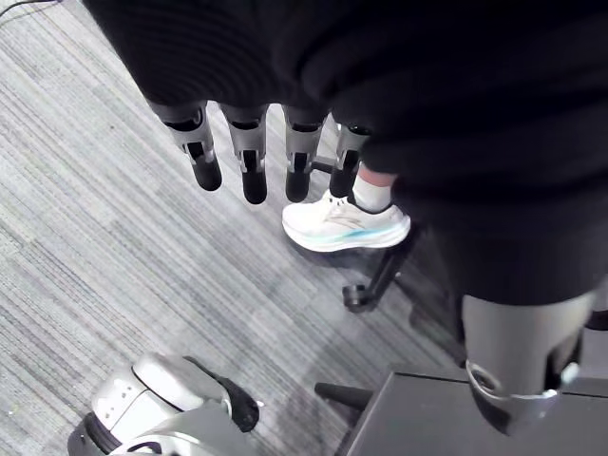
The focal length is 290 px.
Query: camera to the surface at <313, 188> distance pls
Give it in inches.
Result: The surface at <313, 188> sits about 28.7 in away.
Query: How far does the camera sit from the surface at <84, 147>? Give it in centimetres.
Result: The camera is 57.7 cm from the surface at <84, 147>.
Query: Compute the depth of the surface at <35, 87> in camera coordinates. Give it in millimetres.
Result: 575 mm from the camera.
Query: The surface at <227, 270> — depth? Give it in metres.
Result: I'd estimate 0.605 m.
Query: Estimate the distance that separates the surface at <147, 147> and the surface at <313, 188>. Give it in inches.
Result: About 15.0 in.
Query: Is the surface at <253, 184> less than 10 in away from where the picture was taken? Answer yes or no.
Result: Yes
